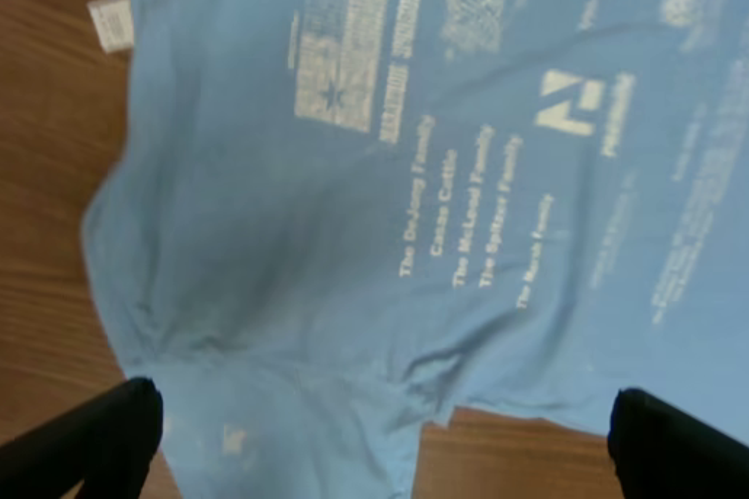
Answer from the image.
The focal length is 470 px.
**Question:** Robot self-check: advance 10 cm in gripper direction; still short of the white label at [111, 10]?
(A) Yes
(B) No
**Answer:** A

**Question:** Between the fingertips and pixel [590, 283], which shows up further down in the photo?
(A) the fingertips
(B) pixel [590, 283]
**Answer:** A

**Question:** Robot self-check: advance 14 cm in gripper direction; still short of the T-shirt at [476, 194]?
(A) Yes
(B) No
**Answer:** A

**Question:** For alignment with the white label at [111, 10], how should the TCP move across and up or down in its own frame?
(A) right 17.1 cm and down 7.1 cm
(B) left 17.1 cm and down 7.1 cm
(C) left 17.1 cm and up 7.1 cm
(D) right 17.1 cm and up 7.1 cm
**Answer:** C

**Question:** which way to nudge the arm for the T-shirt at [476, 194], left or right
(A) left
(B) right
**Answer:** B

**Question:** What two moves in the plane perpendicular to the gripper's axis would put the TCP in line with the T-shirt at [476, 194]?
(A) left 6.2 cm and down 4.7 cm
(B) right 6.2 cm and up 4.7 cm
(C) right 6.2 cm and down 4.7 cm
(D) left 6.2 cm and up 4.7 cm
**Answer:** C

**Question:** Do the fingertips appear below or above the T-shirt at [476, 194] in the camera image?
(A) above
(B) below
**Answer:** B

